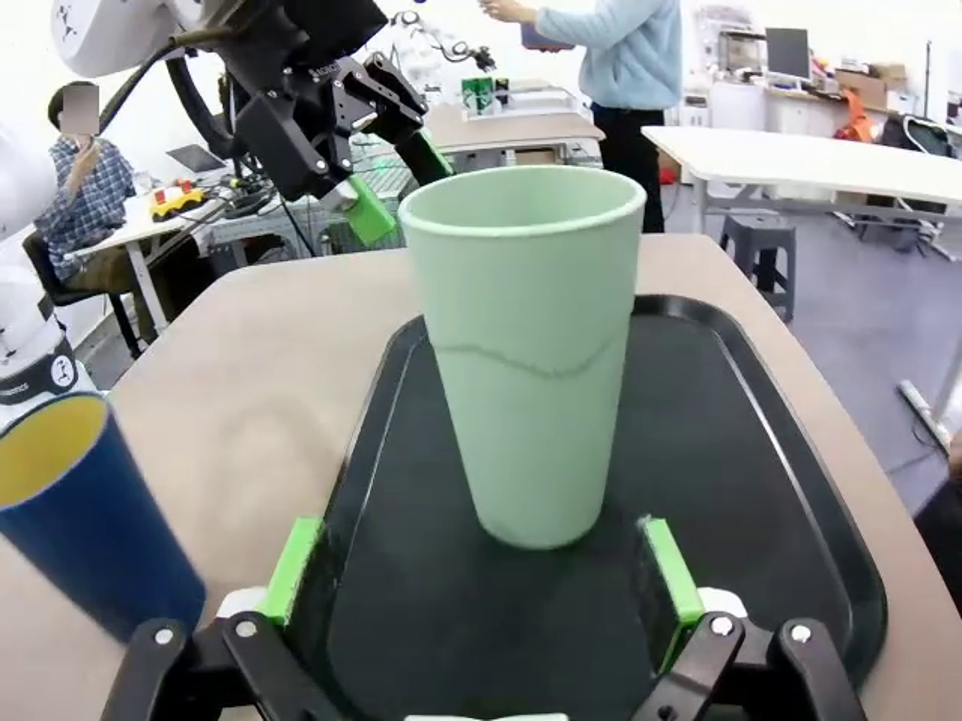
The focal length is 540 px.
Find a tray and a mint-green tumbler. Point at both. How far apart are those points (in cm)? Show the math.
Tray: at (423, 616), depth ~ 22.3 cm
Mint-green tumbler: at (522, 251), depth ~ 16.1 cm
Gap in the image plane ~ 15.0 cm
Depth gap = 22.3 - 16.1 = 6.2 cm
Straight-line distance = sqrt(gap in the image plane**2 + depth gap**2) = sqrt(15.0**2 + 6.2**2) = 16.2 cm
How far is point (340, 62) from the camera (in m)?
0.29
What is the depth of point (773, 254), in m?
2.09
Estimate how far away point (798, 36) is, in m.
2.52
